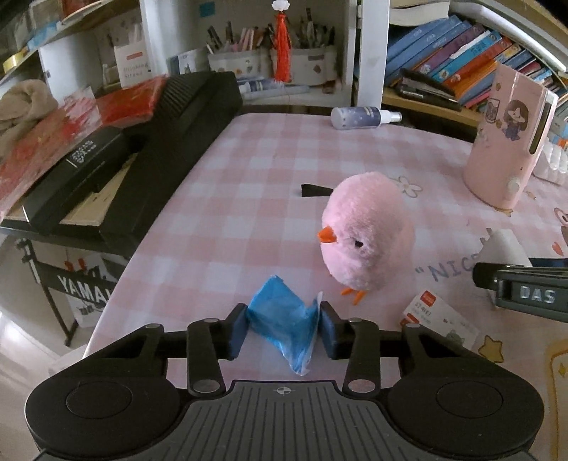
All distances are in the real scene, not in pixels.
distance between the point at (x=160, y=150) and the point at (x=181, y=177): 1.6 inches
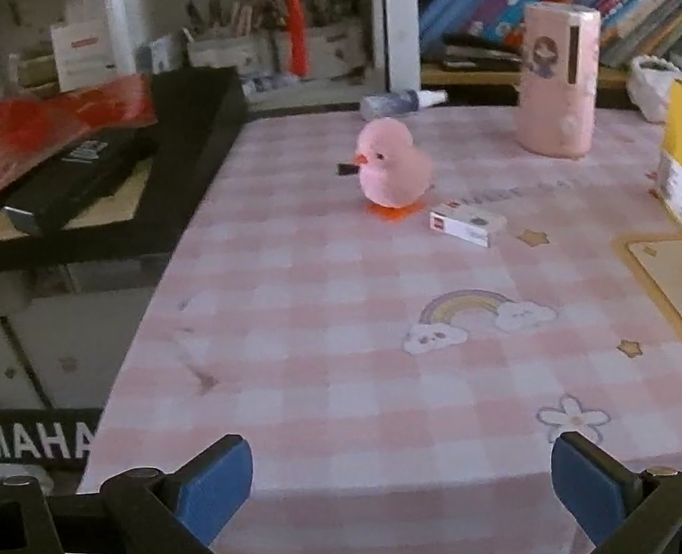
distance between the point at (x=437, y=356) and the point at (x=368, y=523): 4.4 inches
